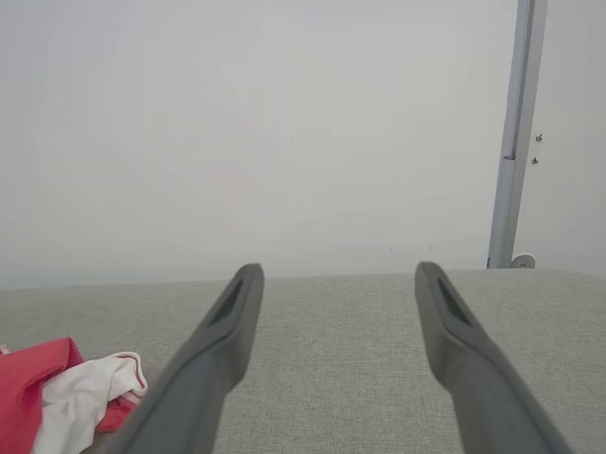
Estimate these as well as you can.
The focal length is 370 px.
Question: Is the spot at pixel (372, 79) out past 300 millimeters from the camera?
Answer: Yes.

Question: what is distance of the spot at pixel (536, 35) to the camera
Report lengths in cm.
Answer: 50.6 centimeters.

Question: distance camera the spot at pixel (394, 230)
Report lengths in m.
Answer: 0.627 meters.

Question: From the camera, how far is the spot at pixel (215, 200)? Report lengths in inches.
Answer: 24.5 inches.

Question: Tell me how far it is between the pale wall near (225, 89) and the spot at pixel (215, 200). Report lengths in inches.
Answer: 6.9 inches.

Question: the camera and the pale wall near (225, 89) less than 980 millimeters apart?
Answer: Yes.

